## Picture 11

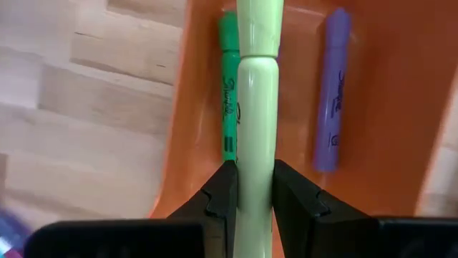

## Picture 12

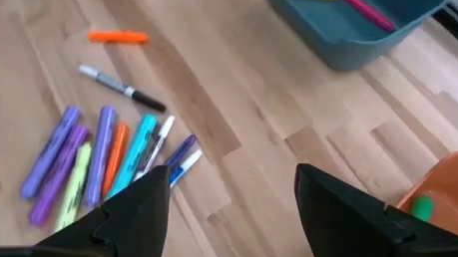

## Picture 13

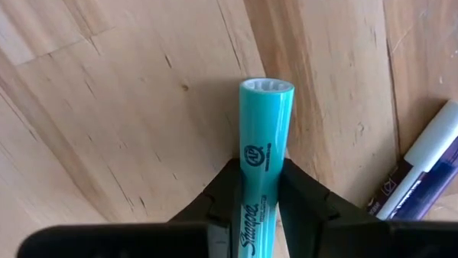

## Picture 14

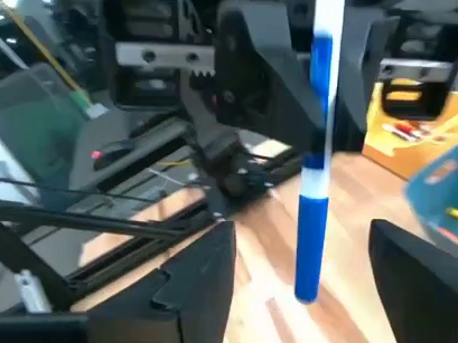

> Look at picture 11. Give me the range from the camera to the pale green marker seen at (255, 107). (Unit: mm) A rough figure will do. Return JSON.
{"estimate_mm": 88}
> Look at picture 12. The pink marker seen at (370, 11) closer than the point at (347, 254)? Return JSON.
{"estimate": false}
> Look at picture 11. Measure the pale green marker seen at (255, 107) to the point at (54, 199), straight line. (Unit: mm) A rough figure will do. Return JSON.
{"estimate_mm": 213}
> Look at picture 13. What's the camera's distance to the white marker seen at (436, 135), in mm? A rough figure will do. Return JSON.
{"estimate_mm": 92}
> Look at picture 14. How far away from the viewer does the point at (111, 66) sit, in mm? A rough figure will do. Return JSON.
{"estimate_mm": 182}
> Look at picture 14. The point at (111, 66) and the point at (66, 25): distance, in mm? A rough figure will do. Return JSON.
{"estimate_mm": 3671}
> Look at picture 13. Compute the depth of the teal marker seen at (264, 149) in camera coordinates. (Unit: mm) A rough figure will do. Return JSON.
{"estimate_mm": 78}
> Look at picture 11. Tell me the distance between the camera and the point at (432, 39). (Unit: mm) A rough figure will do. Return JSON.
{"estimate_mm": 122}
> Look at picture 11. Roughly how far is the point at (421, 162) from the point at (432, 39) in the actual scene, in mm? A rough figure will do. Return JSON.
{"estimate_mm": 66}
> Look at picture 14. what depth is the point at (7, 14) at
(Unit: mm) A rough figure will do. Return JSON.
{"estimate_mm": 3178}
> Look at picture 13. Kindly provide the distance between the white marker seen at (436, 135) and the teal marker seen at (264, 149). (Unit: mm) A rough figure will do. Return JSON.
{"estimate_mm": 70}
